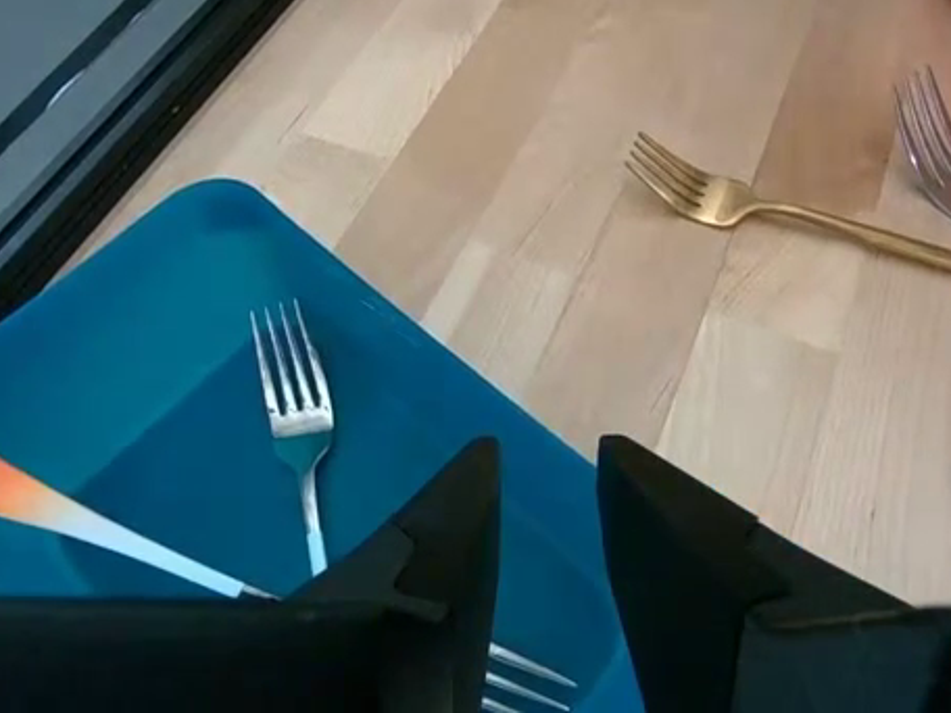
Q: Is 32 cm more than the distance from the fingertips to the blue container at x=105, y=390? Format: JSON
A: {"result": true}
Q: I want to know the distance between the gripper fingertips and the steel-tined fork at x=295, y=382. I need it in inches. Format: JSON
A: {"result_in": 5.7}
